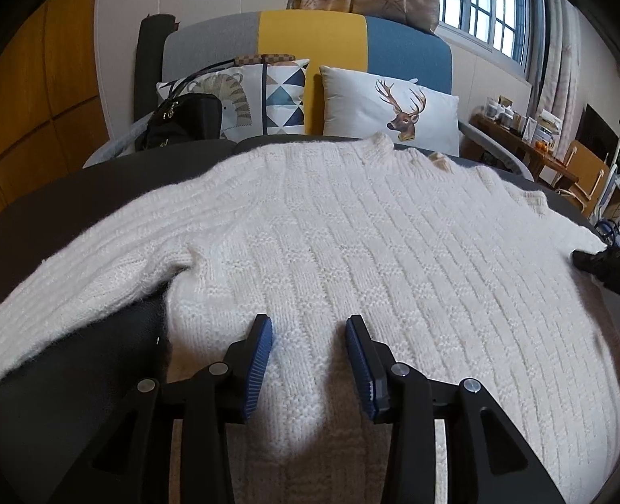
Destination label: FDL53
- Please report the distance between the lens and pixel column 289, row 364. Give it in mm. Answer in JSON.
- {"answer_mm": 105}
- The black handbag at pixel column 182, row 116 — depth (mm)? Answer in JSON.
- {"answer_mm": 536}
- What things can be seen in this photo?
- There is a knit sweater on a black surface, a black bag, pillows, a chair with grey, yellow and blue panels, a window, a curtain, and a side table with items on it.
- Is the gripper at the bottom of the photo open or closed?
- The gripper is open, with a gap between its two fingers.
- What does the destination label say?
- FDL53
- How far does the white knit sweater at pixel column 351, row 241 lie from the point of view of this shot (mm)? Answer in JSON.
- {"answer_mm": 167}
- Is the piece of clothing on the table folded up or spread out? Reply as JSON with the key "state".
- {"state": "spread out"}
